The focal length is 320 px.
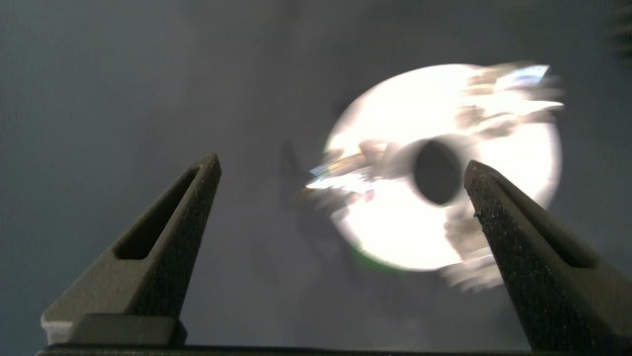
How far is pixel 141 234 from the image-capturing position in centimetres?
8.5

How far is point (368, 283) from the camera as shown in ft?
0.832

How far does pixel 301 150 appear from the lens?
236 millimetres

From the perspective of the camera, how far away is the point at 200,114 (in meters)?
0.240

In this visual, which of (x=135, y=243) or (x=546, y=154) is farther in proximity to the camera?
(x=546, y=154)

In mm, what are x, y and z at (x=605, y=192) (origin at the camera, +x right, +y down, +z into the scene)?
(199, 10, 218)

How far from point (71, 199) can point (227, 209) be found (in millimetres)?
136

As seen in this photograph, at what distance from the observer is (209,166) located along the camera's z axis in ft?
0.374

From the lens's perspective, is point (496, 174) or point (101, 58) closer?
point (496, 174)

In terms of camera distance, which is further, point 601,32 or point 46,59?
point 46,59

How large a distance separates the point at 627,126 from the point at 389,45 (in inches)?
6.43

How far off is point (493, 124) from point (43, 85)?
1.098 feet

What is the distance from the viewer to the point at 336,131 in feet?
0.751

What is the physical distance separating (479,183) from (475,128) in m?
0.112

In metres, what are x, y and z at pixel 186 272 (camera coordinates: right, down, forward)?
(-0.038, 0.027, 0.093)

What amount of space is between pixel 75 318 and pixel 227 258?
8.19 inches

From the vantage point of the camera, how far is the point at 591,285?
2.91 inches

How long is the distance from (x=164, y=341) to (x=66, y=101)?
271 mm

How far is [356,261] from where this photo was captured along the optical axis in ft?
0.822

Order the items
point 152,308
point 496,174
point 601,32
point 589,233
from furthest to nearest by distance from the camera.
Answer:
point 589,233
point 601,32
point 496,174
point 152,308

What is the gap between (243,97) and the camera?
0.234 meters

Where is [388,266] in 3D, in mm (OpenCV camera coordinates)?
(56, 69, 248)

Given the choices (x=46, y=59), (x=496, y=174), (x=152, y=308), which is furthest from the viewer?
(x=46, y=59)
